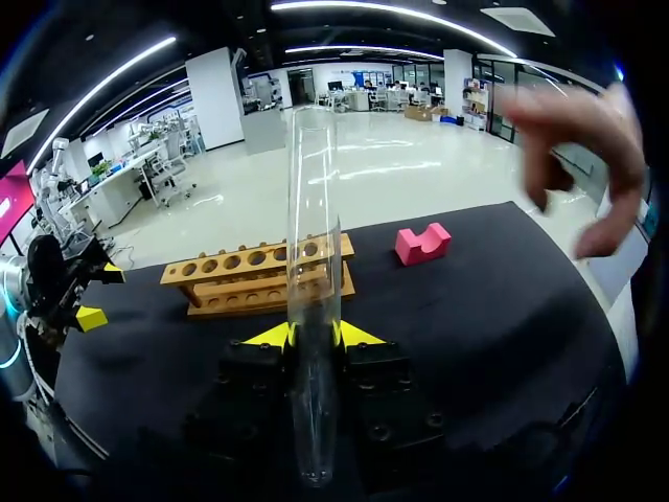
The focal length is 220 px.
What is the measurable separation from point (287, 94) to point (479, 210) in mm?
6734

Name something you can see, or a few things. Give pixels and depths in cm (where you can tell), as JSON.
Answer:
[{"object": "clear glass test tube", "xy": [315, 209]}, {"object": "wooden rack", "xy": [262, 274]}, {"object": "pink notched block", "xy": [423, 244], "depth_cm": 31.6}]

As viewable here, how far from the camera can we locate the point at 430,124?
4.361m

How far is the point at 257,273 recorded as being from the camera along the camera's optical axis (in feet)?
0.743

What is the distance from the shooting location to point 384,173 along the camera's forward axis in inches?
97.10

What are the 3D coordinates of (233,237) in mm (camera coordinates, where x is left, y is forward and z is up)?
(734, 1761, 48)

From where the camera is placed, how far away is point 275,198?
2.205 m

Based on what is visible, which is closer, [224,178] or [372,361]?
[372,361]

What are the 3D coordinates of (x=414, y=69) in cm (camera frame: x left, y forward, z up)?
(-292.8, 484.8, 546.1)

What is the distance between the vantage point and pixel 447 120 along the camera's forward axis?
4.580 m

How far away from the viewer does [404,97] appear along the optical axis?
17.012 feet

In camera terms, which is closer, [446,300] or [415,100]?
[446,300]

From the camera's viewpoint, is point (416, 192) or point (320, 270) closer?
point (320, 270)

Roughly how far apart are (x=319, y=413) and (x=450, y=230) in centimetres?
39.2

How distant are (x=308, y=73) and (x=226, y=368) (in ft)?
23.721

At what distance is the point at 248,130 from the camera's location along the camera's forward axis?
3.207 meters

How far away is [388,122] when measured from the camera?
14.545ft

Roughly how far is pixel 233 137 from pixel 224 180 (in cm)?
218.8
